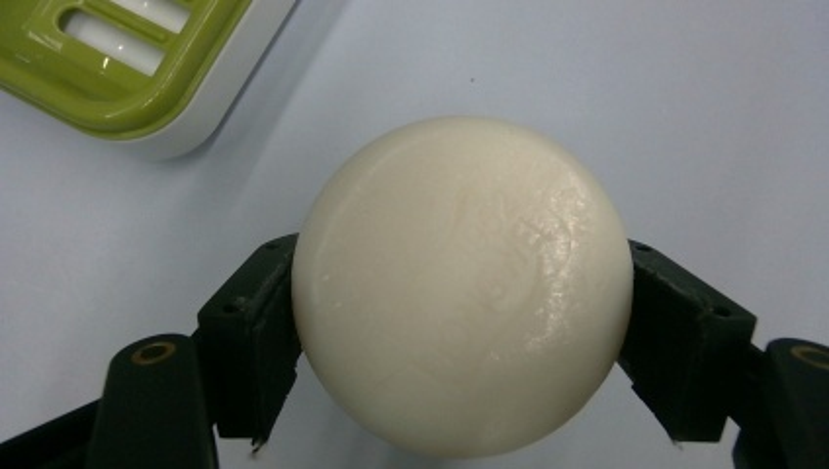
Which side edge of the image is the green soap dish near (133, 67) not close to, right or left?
right
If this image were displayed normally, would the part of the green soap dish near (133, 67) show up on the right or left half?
left
